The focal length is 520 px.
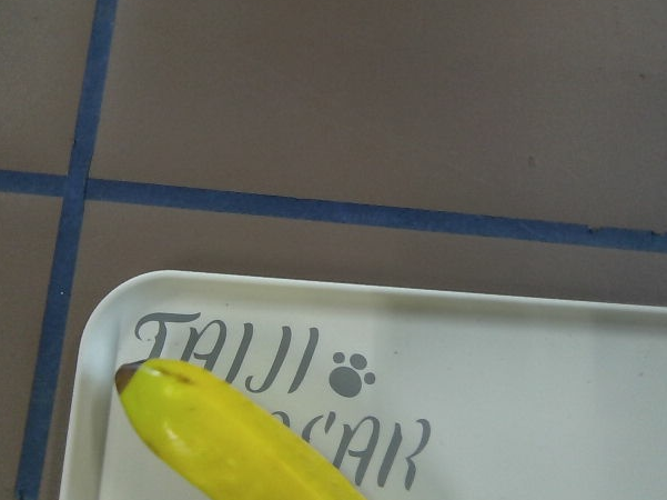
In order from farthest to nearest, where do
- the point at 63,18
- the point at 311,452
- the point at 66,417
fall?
the point at 63,18
the point at 66,417
the point at 311,452

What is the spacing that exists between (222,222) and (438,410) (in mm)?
125

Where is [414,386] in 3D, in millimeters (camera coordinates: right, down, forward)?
(35, 59, 223)

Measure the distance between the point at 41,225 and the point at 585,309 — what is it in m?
0.24

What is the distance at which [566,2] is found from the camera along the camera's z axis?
25.4 cm

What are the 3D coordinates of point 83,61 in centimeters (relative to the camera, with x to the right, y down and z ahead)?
(-11.5, -8.7, 23.8)

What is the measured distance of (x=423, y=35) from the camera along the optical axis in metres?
0.25

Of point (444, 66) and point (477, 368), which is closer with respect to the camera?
point (477, 368)

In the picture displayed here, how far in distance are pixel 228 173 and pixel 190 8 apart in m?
0.08

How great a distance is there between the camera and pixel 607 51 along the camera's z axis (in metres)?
0.25

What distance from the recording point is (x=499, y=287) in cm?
23.3

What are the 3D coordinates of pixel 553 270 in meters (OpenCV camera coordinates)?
(0.100, 0.009, 0.235)

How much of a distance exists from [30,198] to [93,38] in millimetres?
80

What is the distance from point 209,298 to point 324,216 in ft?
0.20

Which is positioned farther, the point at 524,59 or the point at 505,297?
the point at 524,59

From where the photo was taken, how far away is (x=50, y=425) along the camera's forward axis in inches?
8.47

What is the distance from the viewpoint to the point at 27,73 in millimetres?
236

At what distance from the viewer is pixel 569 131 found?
24.5 cm

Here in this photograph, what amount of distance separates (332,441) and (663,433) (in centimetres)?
14.6

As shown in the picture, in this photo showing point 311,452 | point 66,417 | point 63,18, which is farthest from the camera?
point 63,18

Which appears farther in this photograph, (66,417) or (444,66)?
(444,66)

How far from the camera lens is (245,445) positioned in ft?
0.59

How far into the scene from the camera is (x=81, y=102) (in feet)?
0.77
